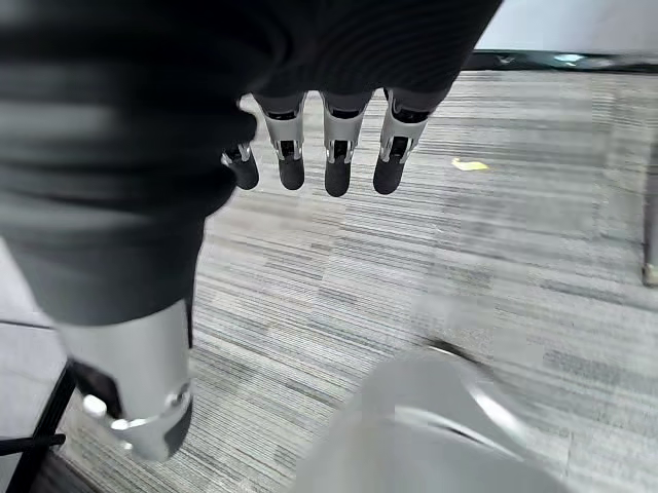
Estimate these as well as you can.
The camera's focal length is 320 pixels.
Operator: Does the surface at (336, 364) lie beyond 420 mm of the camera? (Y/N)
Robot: Y
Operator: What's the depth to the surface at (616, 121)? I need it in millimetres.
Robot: 559 mm
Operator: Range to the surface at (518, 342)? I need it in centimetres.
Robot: 51.6 cm
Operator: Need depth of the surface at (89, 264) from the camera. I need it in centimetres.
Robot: 5.2 cm
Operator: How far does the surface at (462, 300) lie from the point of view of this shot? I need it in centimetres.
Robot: 56.3 cm
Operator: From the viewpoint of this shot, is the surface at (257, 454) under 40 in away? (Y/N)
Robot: Y
